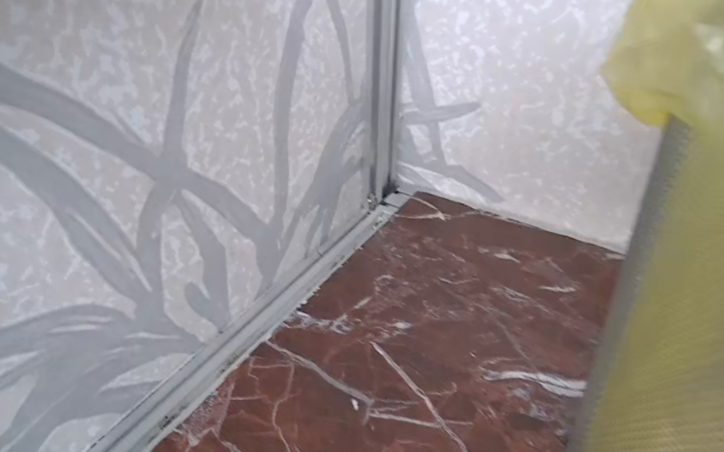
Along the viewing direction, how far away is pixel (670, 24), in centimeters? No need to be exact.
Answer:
Approx. 16 centimeters
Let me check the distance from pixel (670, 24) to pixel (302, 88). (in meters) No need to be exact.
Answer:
Approx. 0.40 meters
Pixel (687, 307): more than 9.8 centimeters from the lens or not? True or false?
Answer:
True
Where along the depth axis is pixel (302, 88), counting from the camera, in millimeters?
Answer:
Approx. 528 millimeters
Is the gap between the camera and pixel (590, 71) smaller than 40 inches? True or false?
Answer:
True
